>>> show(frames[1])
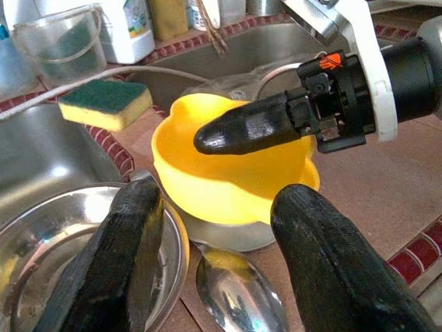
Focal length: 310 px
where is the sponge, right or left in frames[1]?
Left.
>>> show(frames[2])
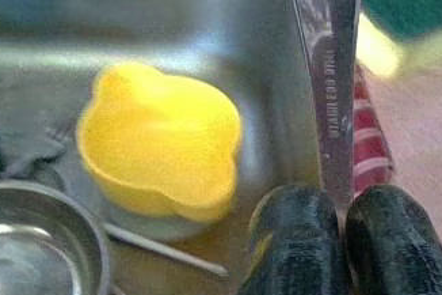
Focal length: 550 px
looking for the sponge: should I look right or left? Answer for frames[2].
Right.
